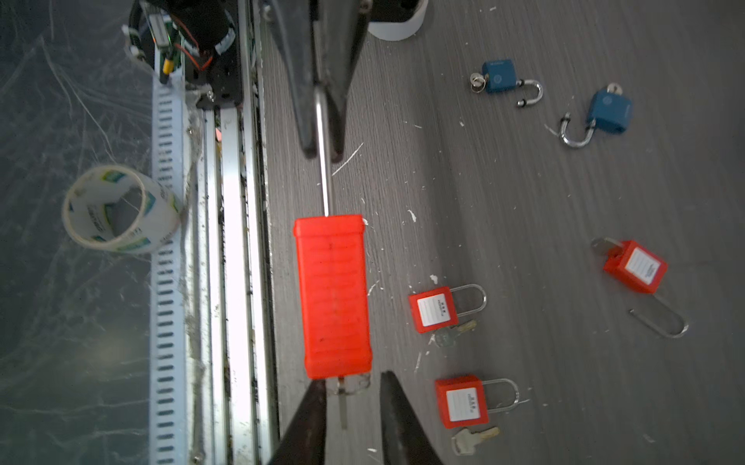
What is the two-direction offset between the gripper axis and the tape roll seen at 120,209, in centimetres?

The gripper should go 28.3 cm to the left and 2.9 cm down.

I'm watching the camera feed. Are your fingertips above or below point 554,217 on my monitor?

The fingertips appear below point 554,217 in the photo.

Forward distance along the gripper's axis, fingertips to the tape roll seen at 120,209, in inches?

About 9.3 in along the axis.

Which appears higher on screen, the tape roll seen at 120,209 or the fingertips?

In the image, the tape roll seen at 120,209 appears higher than the fingertips.

